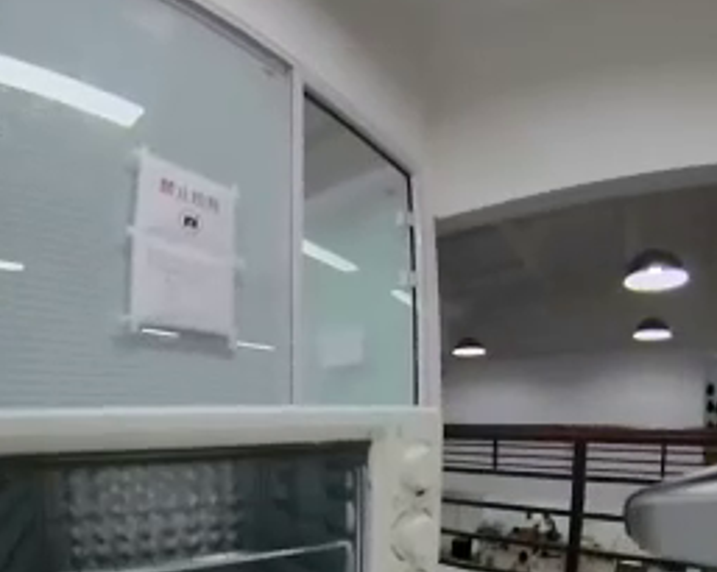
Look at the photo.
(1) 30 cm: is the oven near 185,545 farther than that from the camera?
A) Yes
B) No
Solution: A)
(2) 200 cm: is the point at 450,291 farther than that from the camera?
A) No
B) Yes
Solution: B)
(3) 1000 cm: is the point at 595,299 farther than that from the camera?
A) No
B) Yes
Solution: A)
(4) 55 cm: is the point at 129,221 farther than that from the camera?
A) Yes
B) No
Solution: A)
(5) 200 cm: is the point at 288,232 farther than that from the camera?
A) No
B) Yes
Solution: A)
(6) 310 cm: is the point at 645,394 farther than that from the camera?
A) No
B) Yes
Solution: B)
